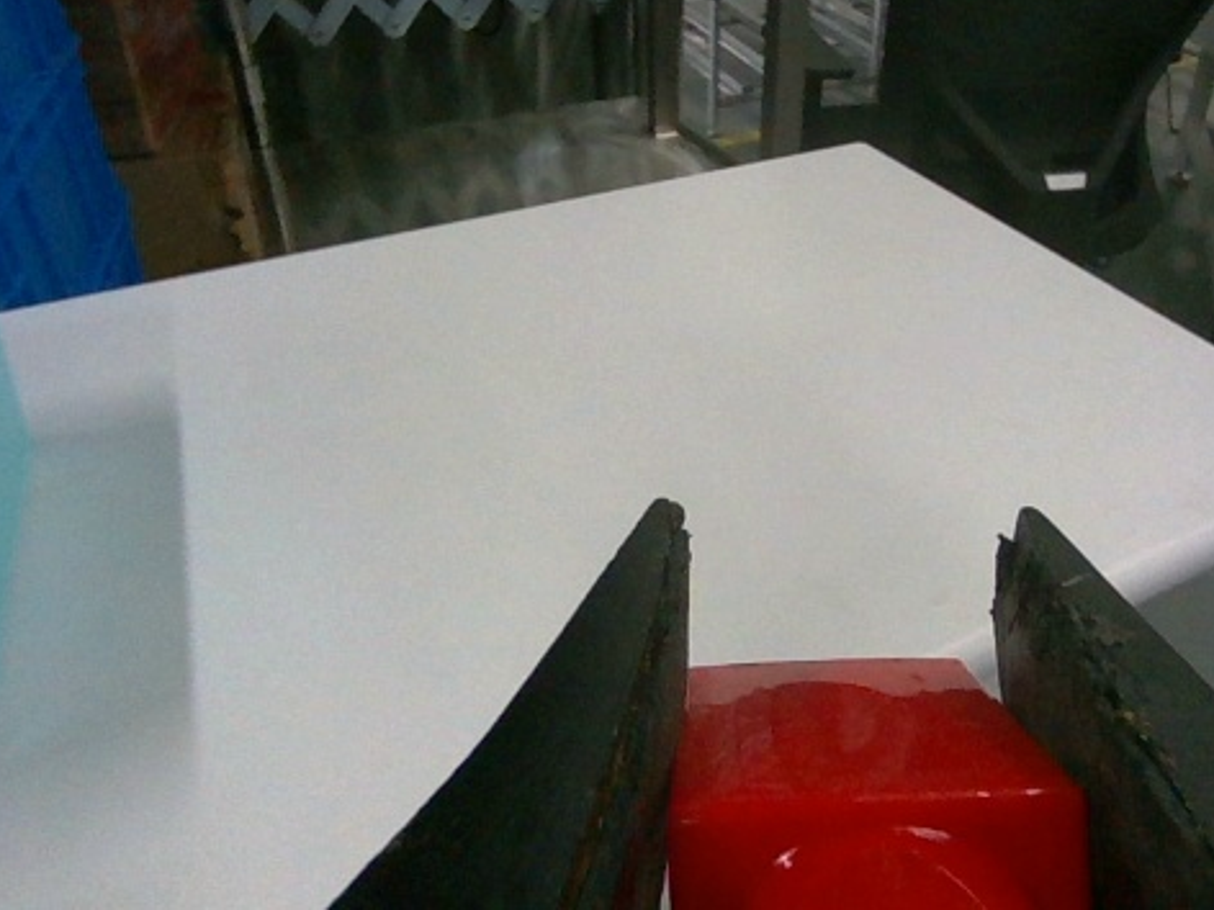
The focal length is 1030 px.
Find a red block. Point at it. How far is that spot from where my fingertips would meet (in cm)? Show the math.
Where the fingertips would meet: at (825, 551), depth ≈ 10.1 cm
Red block: at (875, 795), depth ≈ 7.6 cm
Forward = object depth - fingertip depth = 7.6 - 10.1 = -2.5 cm
Right of the fingertips ≈ 0.2 cm
Down from the fingertips ≈ 1.2 cm
Straight-line distance = √(forward² + right² + down²) = √((-2.5)² + 0.2² + 1.2²) = 2.8 cm
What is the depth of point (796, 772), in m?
0.079
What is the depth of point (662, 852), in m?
0.078
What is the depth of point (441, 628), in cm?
42.9
